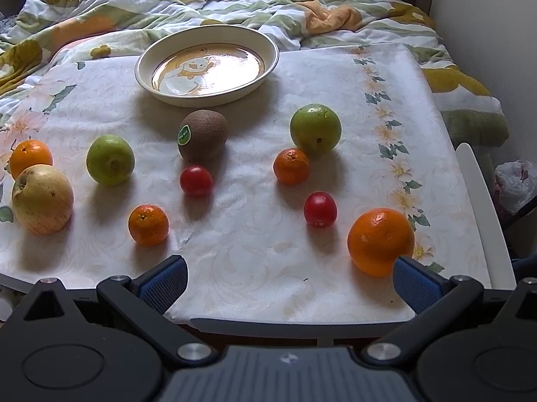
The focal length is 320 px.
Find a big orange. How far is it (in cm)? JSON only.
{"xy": [380, 241], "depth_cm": 23.8}
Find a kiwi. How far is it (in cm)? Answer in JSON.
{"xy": [202, 134], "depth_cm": 30.3}
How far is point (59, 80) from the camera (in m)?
0.422
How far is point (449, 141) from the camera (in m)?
0.351
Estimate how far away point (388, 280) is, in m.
0.257
